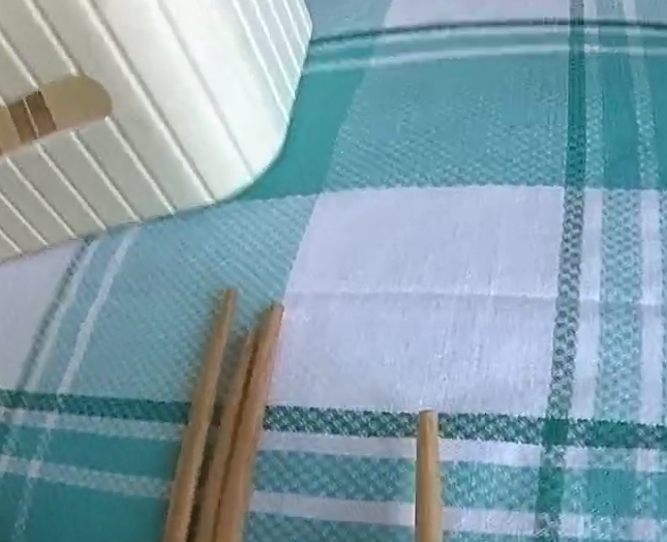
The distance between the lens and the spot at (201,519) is 5.7 in.
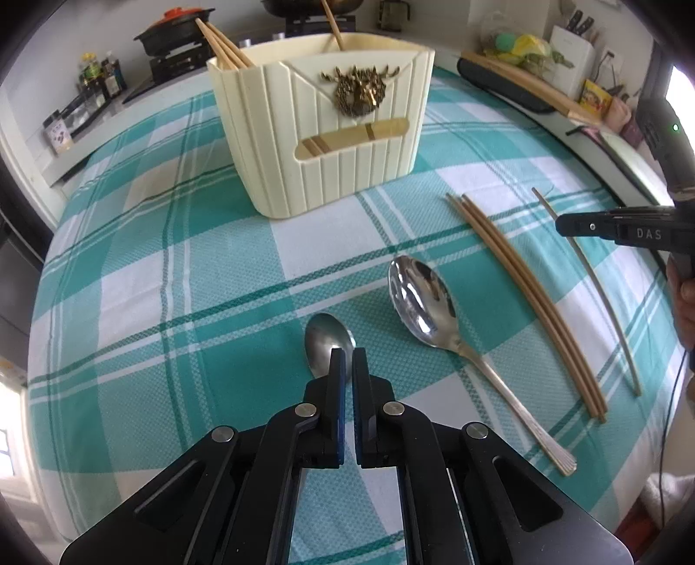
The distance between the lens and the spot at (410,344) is 6.2 in.
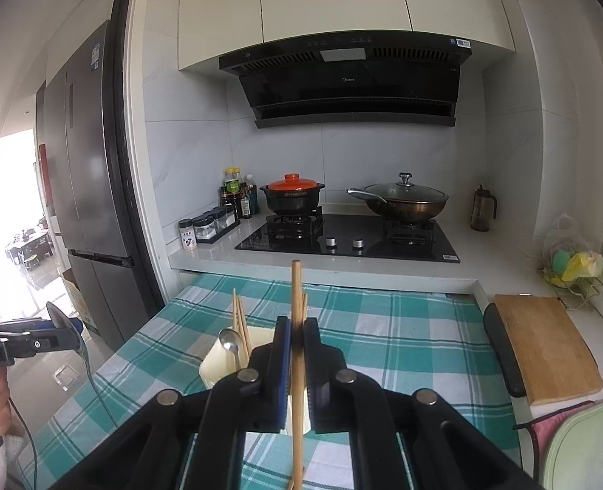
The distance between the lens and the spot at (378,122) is 40.8 in.
